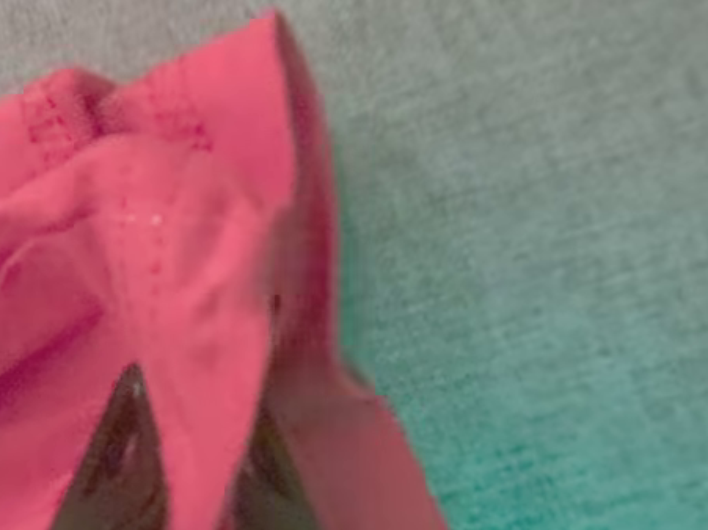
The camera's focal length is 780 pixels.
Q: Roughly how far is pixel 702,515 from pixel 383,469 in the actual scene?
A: About 1.4 in apart.
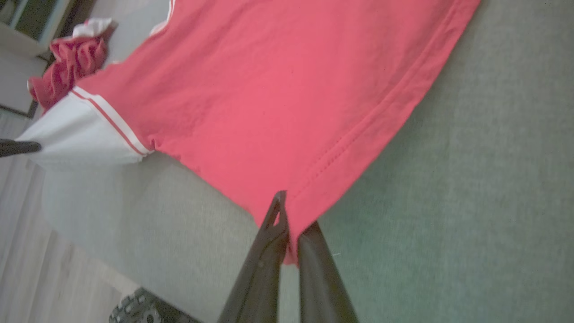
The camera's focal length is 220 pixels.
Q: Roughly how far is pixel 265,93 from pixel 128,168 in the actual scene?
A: About 10.1 in apart.
